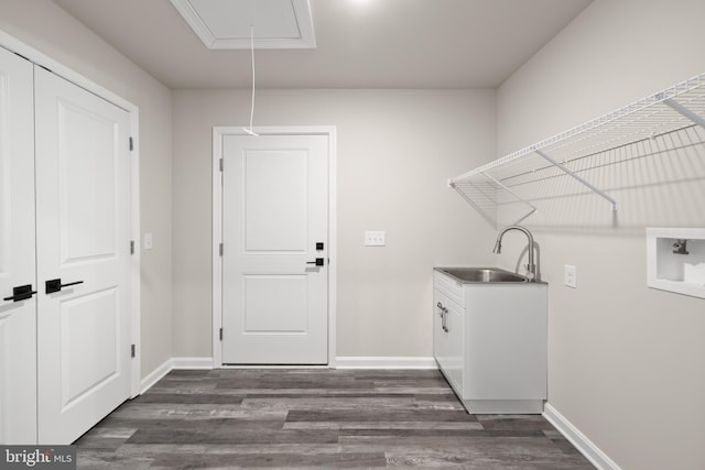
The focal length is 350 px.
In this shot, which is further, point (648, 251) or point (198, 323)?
point (198, 323)

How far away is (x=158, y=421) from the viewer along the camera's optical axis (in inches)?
90.8

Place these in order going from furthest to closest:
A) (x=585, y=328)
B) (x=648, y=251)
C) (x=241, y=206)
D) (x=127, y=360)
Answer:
(x=241, y=206) > (x=127, y=360) > (x=585, y=328) > (x=648, y=251)

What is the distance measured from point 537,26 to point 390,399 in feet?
8.84

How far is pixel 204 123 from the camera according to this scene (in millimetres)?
3139

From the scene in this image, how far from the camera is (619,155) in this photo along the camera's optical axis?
1.74 m

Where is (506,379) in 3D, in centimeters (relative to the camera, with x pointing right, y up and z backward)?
(104, -98, -235)

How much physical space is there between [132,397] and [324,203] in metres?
2.12

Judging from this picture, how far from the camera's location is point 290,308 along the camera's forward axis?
10.4 ft

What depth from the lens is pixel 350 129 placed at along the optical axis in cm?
313

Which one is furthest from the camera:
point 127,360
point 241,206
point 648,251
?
point 241,206

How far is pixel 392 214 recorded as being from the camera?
124 inches

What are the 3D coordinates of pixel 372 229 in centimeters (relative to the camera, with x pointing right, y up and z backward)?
(18, 5, -315)

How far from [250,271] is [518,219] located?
2.32 m

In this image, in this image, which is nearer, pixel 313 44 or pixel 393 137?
pixel 313 44

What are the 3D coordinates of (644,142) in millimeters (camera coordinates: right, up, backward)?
(1339, 424, -1588)

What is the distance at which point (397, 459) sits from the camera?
6.31ft

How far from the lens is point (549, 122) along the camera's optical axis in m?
2.32

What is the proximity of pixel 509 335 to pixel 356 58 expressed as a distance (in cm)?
225

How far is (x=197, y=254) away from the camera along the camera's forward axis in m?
3.15

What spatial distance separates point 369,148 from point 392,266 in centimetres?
110

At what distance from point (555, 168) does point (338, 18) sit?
164cm
